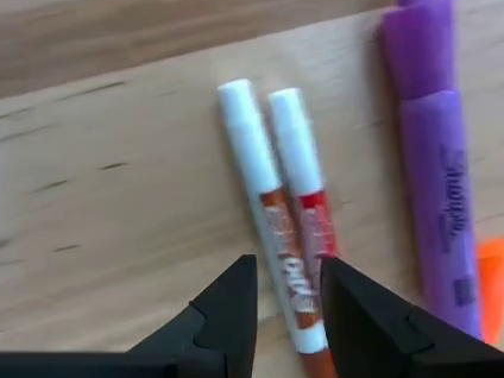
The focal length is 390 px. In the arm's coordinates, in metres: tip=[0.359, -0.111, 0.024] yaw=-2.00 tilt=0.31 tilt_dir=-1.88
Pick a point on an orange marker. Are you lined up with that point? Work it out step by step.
Orange marker: at (493, 277)
Spot straight below the gripper: (280, 259)
Error right in the image ≈ 0.087 m
Error up in the image ≈ -0.019 m
Image right, in the arm's axes = (cos(yaw), sin(yaw)) = (cos(-2.00), sin(-2.00)) = (-0.416, -0.909)
Image up, in the arm's axes = (-sin(yaw), cos(yaw)) = (0.909, -0.416)
Move = error right · image right + error up · image up = 0.087 · (-0.416, -0.909) + (-0.019) · (0.909, -0.416) = (-0.053, -0.071) m
Goal = tip + move = (0.359, -0.111) + (-0.053, -0.071) = (0.306, -0.182) m
Distance to move = √((-0.053)² + (-0.071)²) = 0.089 m
Lined up (within 0.02 m)? 0.089 ≥ 0.02, so no
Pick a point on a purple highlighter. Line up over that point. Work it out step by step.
Purple highlighter: at (435, 170)
Spot straight below the gripper: (280, 259)
Error right in the image ≈ 0.047 m
Error up in the image ≈ 0.027 m
Image right, in the arm's axes = (cos(yaw), sin(yaw)) = (cos(-2.00), sin(-2.00)) = (-0.416, -0.909)
Image up, in the arm's axes = (-sin(yaw), cos(yaw)) = (0.909, -0.416)
Move = error right · image right + error up · image up = 0.047 · (-0.416, -0.909) + 0.027 · (0.909, -0.416) = (0.005, -0.054) m
Goal = tip + move = (0.359, -0.111) + (0.005, -0.054) = (0.364, -0.165) m
Distance to move = √(0.005² + (-0.054)²) = 0.054 m
Lined up already (within 0.02 m)? 0.054 ≥ 0.02, so no
